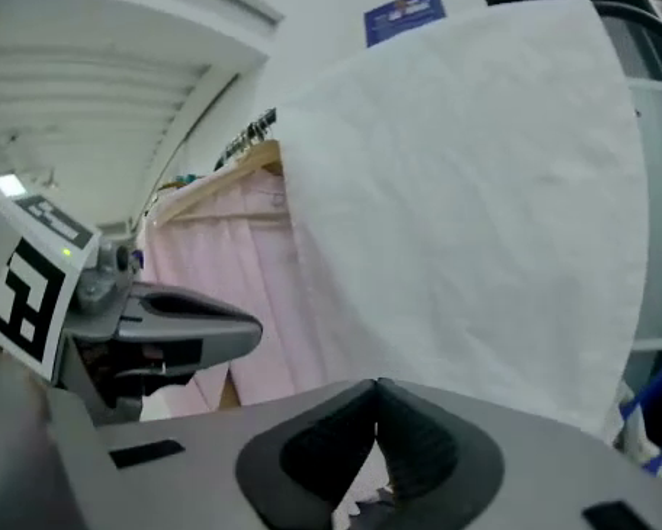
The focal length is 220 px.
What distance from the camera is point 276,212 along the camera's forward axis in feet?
1.492

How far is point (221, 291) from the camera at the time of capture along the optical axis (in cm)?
34.5

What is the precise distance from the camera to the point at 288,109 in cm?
38.4

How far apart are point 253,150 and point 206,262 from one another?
227 millimetres

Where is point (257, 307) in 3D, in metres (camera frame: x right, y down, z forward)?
(-0.130, 0.073, 0.384)

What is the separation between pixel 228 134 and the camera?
1.240m

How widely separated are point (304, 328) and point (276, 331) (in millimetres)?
75

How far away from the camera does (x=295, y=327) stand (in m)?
0.441

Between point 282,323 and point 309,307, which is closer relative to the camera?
point 282,323

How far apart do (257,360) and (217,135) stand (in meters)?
1.565

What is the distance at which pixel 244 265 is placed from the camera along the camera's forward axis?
14.95 inches

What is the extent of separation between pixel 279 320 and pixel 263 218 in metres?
0.196

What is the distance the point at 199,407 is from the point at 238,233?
28.3 centimetres

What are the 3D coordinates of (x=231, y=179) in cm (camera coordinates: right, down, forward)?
(-17.6, -14.8, 36.8)

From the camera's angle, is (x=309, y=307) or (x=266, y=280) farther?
(x=309, y=307)

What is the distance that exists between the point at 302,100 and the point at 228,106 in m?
1.286

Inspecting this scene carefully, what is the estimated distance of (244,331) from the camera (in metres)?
0.158

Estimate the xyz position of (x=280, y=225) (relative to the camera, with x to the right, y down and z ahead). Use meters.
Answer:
(-0.105, -0.081, 0.461)

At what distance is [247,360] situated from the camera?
0.351m

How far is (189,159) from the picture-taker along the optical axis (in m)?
1.668
